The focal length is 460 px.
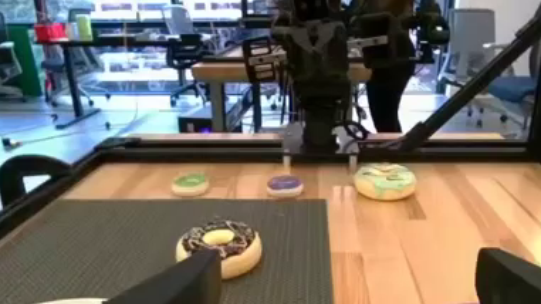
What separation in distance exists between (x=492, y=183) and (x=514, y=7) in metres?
3.745

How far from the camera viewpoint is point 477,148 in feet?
2.495

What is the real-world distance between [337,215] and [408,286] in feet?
0.537

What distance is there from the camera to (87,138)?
3.636 metres

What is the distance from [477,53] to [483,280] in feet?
12.514

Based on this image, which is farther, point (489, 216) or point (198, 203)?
point (198, 203)

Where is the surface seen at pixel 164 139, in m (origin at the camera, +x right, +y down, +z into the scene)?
(-0.190, -0.020, 0.853)

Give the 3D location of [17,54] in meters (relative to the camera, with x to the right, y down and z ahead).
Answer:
(-2.270, -0.865, 4.433)

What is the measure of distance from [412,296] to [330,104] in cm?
40.1

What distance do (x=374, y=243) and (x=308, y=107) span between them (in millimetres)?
312

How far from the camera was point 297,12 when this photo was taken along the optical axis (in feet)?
1.909

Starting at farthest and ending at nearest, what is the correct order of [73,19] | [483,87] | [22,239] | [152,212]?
1. [73,19]
2. [483,87]
3. [152,212]
4. [22,239]

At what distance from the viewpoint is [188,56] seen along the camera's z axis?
4.080m

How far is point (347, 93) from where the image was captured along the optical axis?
28.27 inches

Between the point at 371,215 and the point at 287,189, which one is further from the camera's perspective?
the point at 287,189

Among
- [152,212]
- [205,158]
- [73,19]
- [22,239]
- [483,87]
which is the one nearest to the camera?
[22,239]

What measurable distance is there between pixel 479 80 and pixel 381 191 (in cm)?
26.3

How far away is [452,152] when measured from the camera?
73.1 cm

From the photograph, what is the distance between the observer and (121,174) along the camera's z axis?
732mm

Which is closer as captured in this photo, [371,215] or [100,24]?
[371,215]

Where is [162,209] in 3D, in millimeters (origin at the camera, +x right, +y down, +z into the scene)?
(-135, 74, 593)

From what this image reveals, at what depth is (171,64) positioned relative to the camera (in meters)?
4.125

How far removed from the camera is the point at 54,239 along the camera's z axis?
1.707 feet
